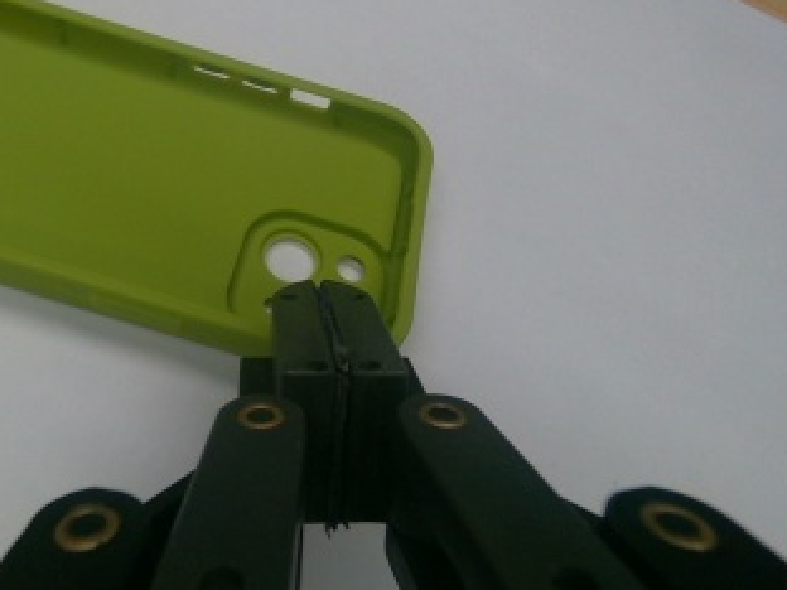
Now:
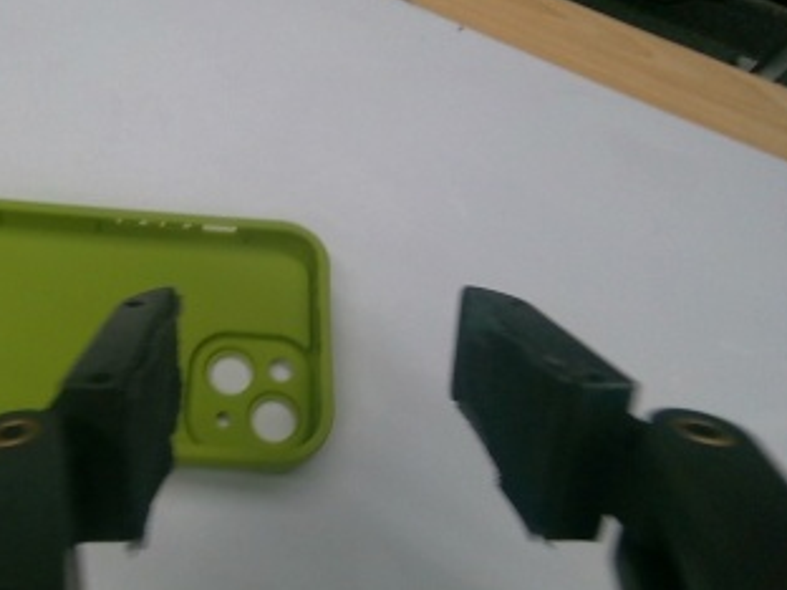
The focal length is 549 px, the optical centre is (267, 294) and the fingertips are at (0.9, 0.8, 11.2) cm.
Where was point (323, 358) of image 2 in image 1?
[407, 267]
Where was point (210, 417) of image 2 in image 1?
[258, 300]
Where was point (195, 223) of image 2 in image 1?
[283, 86]
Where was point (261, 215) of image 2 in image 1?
[360, 93]
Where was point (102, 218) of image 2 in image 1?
[178, 57]
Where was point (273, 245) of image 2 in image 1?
[368, 134]
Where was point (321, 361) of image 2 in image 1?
[403, 271]
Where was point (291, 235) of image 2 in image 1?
[395, 125]
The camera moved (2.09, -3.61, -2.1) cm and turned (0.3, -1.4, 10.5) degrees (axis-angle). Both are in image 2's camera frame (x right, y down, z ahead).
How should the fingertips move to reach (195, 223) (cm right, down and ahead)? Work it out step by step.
In image 1: (283, 86)
Lens distortion: small
Without the rotation = (283, 86) rotated by (-0.3, 1.4, -10.5) degrees = (258, 89)
Parallax in y = 89 - 223 = -134 px
Pixels from centre = 89 - 294 = -205 px
Depth = (focal length · move down - pixels from centre · move ahead) / parallax = (549 · (-3.61) - (-205) · (-2.1)) / (-134) = (-1981.89 - 430.5) / (-134) = -2412.39 / (-134) = 18.0 cm
Right of the camera = (x - centre x) · depth / focal length = (195 - 267) · 18.0 / 549 = -2.4 cm
Down from the camera = (y - centre y) · depth / focal length = (223 - 294) · 18.0 / 549 = -2.3 cm
Offset = (right, down, depth) - fingertips = (-2.4, -2.3, 18.0) - (0.9, 0.8, 11.2) = (-3.3, -3.1, 6.8) cm
Is that point where the fingertips would close? no
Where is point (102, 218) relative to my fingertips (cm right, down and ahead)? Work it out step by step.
In image 1: (178, 57)
Lens distortion: small
Without the rotation = (178, 57) rotated by (-0.3, 1.4, -10.5) degrees = (151, 80)
Parallax in y = 80 - 218 = -138 px
Pixels from centre = 80 - 294 = -214 px
Depth = (focal length · move down - pixels from centre · move ahead) / parallax = (549 · (-3.61) - (-214) · (-2.1)) / (-138) = (-1981.89 - 449.4) / (-138) = -2431.29 / (-138) = 17.6 cm
Right of the camera = (x - centre x) · depth / focal length = (102 - 267) · 17.6 / 549 = -5.3 cm
Down from the camera = (y - centre y) · depth / focal length = (218 - 294) · 17.6 / 549 = -2.4 cm
Offset = (right, down, depth) - fingertips = (-5.3, -2.4, 17.6) - (0.9, 0.8, 11.2) = (-6.2, -3.2, 6.4) cm
Is that point where the fingertips would close? no
